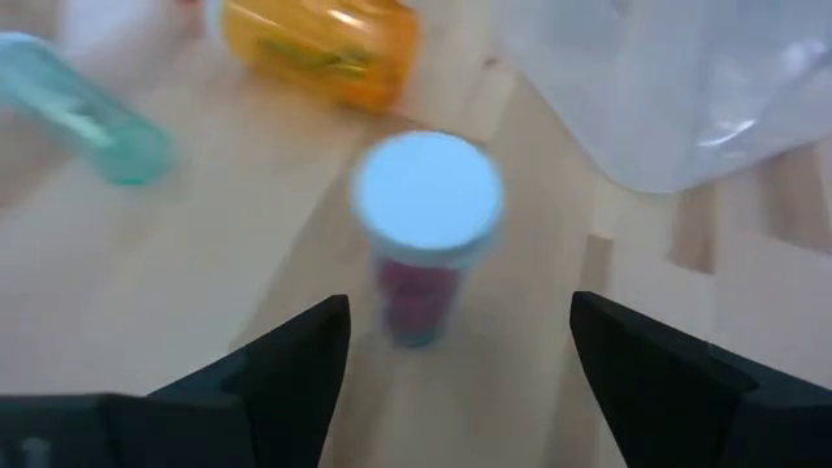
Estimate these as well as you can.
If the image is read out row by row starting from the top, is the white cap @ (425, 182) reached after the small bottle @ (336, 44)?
yes
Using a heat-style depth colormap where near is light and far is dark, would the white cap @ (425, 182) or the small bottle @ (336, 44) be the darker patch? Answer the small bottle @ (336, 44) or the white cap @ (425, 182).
the small bottle
